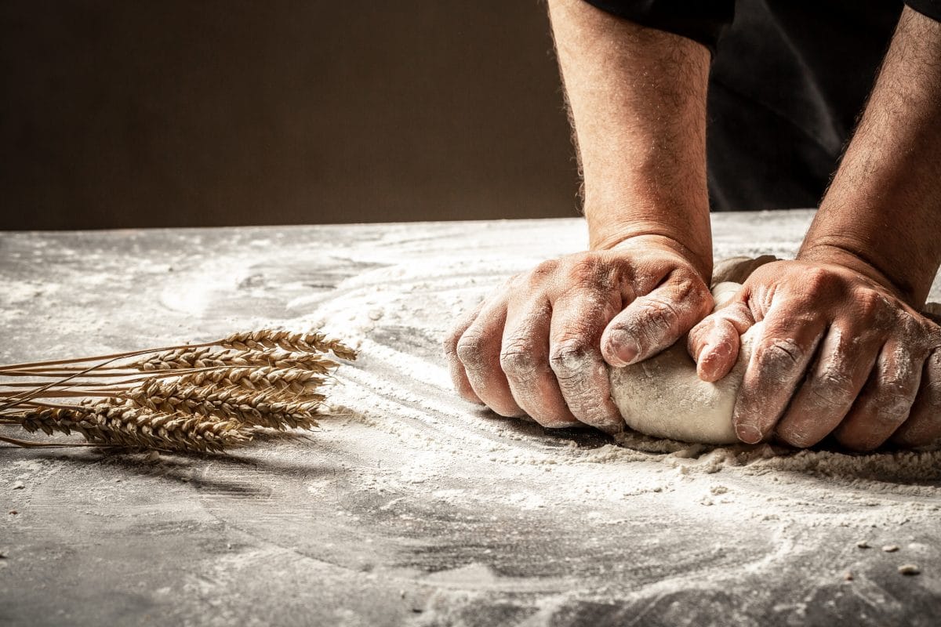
[INFO] the wheat stalk seen at (137, 428) distance from viewpoint (centimetres): 58.0
[INFO] camera-to-dough seen at (678, 382) distance (centimetres): 58.9
[INFO] estimated depth of point (670, 390) (centimetres): 58.7
